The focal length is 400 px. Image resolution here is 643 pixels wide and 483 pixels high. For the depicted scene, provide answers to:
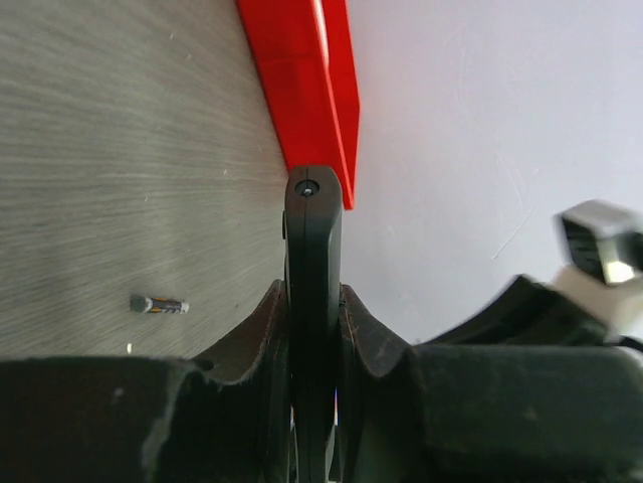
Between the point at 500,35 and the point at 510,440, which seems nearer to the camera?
the point at 510,440

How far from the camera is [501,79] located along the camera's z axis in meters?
0.67

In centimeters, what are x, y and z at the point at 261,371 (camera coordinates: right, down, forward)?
(-1.0, 2.2, 6.7)

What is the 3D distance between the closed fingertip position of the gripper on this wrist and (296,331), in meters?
0.05

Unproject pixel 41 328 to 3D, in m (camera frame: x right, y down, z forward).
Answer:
(-0.114, 0.034, 0.158)

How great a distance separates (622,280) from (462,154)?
0.52 m

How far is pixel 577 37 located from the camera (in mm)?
634

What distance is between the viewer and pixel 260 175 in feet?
1.36

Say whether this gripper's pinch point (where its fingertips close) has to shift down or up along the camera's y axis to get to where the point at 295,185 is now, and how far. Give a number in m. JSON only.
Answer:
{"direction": "up", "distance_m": 0.033}

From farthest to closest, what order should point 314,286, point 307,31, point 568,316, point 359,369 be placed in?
point 307,31, point 568,316, point 314,286, point 359,369

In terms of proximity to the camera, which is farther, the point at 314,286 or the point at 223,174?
the point at 223,174

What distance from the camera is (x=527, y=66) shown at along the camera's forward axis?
65.6 centimetres

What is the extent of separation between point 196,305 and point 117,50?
163 mm

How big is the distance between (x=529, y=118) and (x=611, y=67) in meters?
0.14

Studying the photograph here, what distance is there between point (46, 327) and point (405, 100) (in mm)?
671

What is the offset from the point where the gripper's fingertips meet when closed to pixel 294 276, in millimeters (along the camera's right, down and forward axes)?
(-3, -10, -55)

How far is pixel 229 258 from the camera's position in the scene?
334 millimetres

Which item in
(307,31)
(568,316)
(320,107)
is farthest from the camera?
(320,107)

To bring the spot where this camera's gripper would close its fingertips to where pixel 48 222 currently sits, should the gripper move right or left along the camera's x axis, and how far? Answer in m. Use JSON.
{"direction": "left", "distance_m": 0.112}

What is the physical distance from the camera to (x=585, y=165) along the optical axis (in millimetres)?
658

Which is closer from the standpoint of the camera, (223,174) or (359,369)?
(359,369)

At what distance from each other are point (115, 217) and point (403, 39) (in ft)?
2.13

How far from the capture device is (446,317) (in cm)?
74.4

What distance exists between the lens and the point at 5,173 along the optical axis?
0.15 metres

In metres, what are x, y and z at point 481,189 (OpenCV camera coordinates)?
(0.283, -0.096, 0.699)

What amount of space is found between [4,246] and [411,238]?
65.6 cm

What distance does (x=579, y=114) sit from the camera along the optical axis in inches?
25.56
